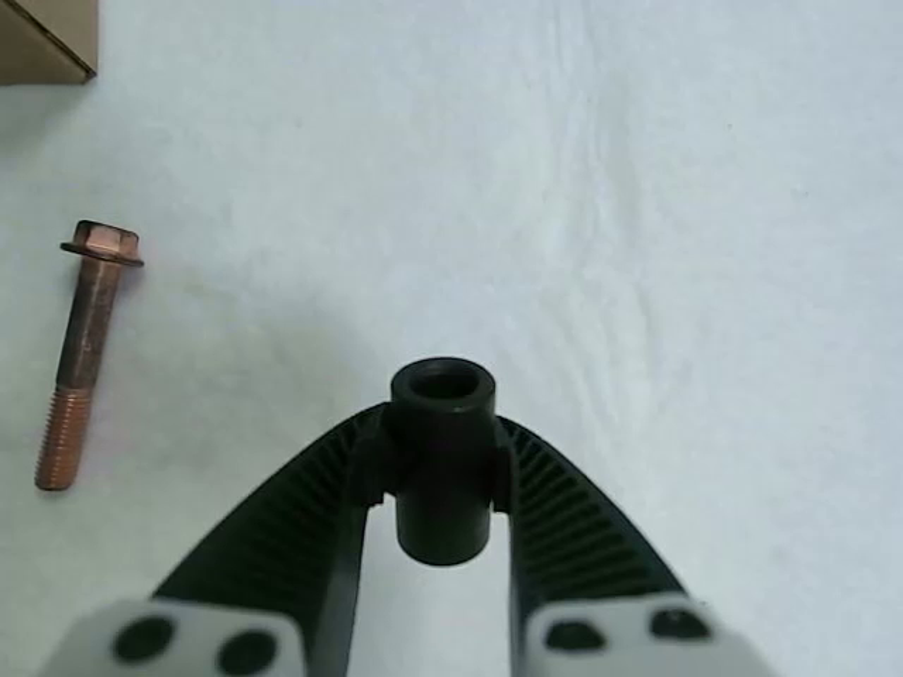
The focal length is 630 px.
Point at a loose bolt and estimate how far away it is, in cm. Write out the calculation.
Position in the image: (85, 354)
Edge pixels: (77, 475), (105, 224)
Span in pixels = √((105 - 77)² + (475 - 224)²) = 253 px
True span ≈ 7.1 cm
Distance from the camera = focal length · true span / span in pixels = 630 · 7.1 / 253 = 17.7 cm
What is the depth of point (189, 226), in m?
0.184
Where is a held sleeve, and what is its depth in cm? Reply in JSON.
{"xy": [445, 425], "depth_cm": 11.8}
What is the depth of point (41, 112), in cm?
18.7
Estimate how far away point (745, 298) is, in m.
0.182
